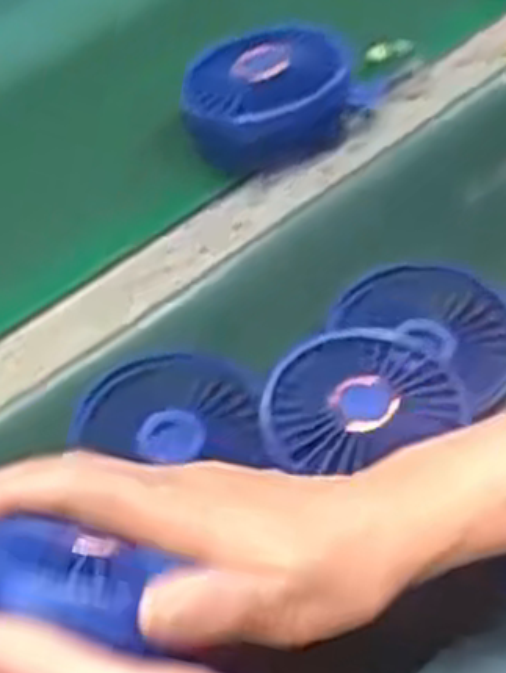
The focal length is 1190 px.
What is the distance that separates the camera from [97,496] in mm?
390

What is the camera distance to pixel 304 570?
0.379m

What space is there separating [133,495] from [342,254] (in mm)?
234

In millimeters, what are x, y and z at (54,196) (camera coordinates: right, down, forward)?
(-119, -83, 709)

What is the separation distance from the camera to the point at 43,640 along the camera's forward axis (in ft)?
1.144

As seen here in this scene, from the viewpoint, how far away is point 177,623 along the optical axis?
0.355 m

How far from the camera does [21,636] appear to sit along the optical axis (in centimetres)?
35.0

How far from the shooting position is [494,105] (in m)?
0.656

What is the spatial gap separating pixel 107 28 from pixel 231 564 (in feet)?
1.907

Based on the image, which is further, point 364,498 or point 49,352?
point 49,352

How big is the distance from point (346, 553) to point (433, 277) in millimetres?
214

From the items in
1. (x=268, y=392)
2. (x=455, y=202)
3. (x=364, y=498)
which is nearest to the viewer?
(x=364, y=498)

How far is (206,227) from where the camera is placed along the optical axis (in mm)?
616

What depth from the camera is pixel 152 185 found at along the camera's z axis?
0.736 m

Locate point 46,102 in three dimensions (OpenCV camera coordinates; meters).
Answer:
(-0.124, -0.140, 0.719)

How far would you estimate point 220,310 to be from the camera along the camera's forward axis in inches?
22.20

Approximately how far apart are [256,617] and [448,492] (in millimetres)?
83

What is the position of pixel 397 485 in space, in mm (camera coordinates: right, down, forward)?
(50, 52, 411)

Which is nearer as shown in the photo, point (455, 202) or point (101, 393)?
point (101, 393)

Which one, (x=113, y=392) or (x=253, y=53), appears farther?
(x=253, y=53)

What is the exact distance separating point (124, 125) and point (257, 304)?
220mm

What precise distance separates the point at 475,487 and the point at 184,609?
11.4cm

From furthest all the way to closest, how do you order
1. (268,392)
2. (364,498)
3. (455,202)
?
(455,202) → (268,392) → (364,498)
